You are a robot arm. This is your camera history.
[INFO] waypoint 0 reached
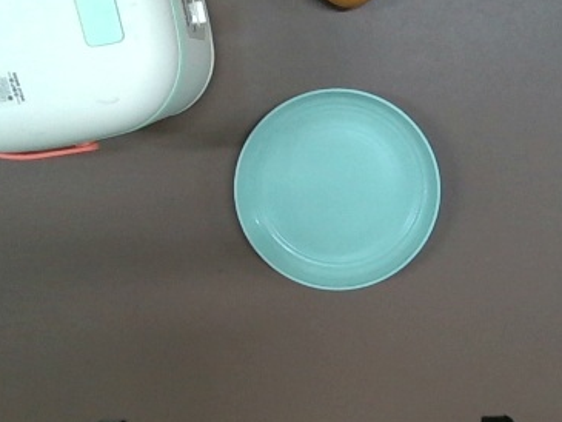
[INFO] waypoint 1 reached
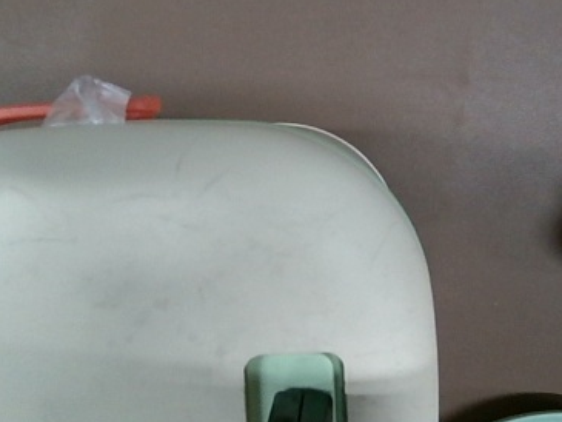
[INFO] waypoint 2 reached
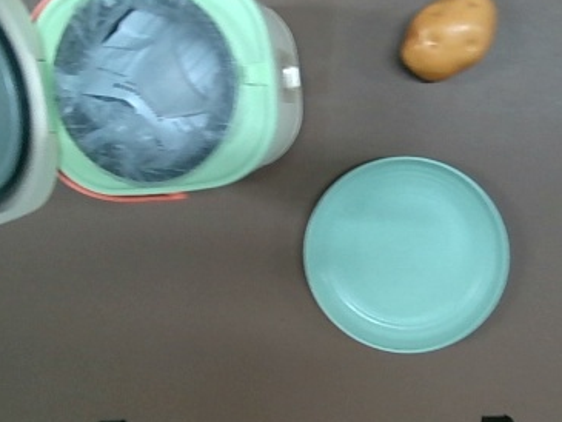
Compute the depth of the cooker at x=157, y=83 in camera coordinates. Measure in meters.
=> approximately 0.428 metres
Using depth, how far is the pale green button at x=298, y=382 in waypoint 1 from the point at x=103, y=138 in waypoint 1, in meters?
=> approximately 0.084 metres
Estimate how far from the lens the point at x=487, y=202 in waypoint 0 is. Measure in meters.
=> approximately 0.577 metres
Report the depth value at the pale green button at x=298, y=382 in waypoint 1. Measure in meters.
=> approximately 0.154 metres
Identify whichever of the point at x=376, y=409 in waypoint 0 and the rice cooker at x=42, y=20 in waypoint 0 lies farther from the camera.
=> the point at x=376, y=409 in waypoint 0
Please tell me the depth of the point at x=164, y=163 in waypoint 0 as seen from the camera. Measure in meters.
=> approximately 0.610 metres
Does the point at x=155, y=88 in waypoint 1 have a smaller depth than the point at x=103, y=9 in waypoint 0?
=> yes
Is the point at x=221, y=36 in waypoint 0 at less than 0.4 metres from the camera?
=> no
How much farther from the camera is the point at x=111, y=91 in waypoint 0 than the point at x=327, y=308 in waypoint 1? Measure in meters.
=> 0.261 metres
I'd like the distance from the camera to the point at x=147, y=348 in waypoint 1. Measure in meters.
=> approximately 0.157 metres
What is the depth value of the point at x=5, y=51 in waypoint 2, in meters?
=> approximately 0.414 metres
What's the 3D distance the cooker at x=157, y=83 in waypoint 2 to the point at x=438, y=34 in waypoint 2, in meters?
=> approximately 0.242 metres
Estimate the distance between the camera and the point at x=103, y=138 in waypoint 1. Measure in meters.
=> approximately 0.168 metres
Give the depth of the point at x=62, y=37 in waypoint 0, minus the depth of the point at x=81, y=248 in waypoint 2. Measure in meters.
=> -0.276 metres
